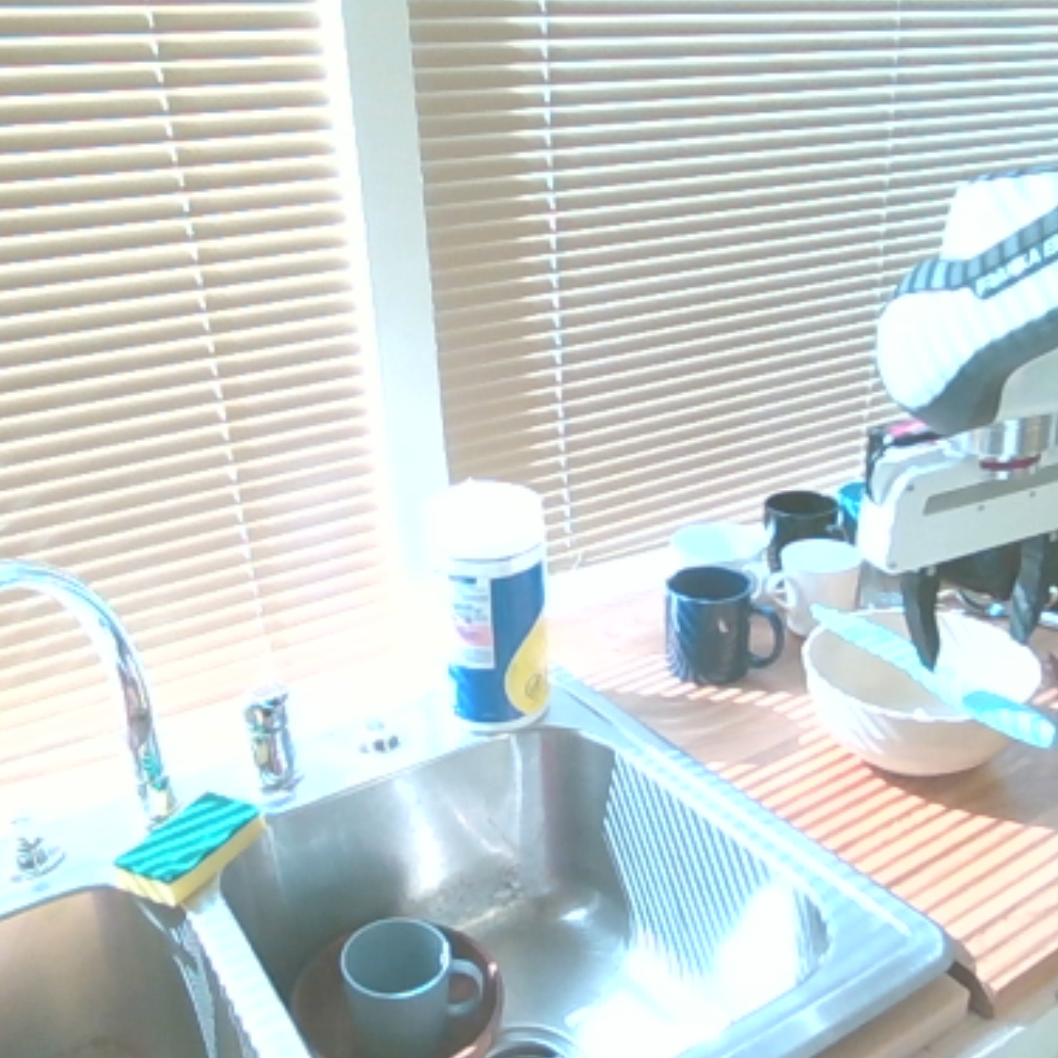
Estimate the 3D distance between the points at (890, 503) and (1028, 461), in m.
0.102
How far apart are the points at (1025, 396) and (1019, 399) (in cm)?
0.3
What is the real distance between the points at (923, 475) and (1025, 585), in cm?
16.0
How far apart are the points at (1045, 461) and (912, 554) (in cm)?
11.5
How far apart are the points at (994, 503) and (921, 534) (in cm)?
6.0
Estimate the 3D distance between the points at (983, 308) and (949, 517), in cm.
22.8
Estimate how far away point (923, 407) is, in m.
0.624
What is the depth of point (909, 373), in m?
0.621
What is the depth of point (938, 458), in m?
0.754
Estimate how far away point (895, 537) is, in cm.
75.8
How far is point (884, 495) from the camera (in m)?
0.748
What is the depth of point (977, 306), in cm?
57.2
